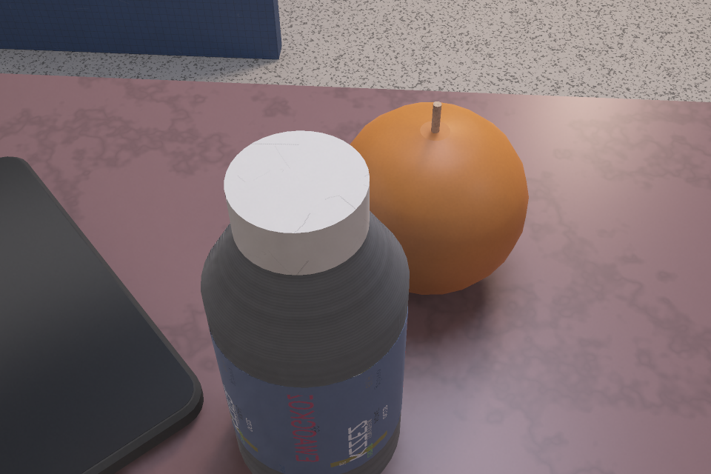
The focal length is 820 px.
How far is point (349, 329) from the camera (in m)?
0.18
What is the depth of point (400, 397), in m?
0.22
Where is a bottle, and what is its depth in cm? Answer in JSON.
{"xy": [307, 309], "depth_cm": 17.2}
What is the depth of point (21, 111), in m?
0.34
